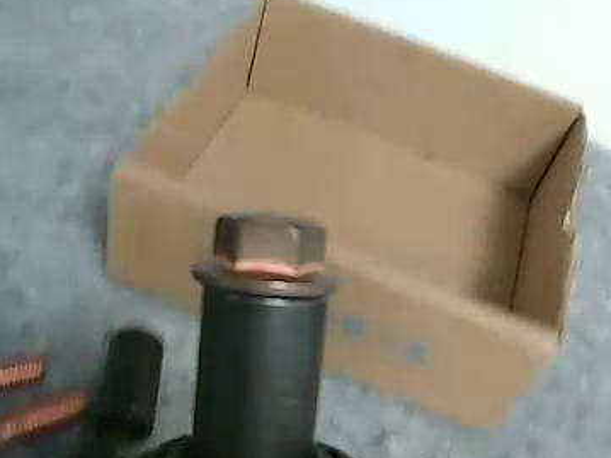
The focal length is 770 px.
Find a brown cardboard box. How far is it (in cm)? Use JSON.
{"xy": [434, 166], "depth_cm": 36.1}
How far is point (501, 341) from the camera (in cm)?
23.3
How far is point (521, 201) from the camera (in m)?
0.359
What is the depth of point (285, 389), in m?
0.108
